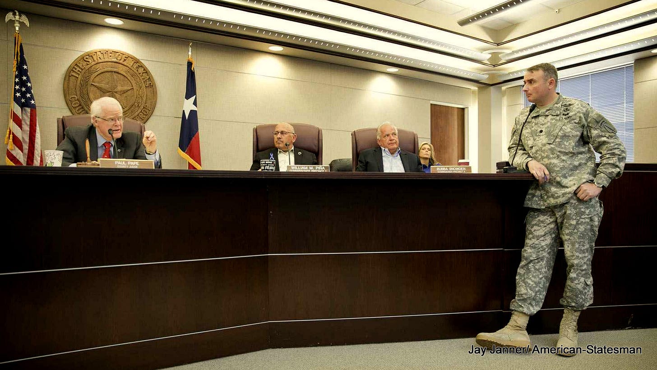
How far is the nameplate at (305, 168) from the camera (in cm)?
235.4
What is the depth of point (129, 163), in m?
1.962
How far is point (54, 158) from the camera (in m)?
1.928
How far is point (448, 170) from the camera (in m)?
2.479
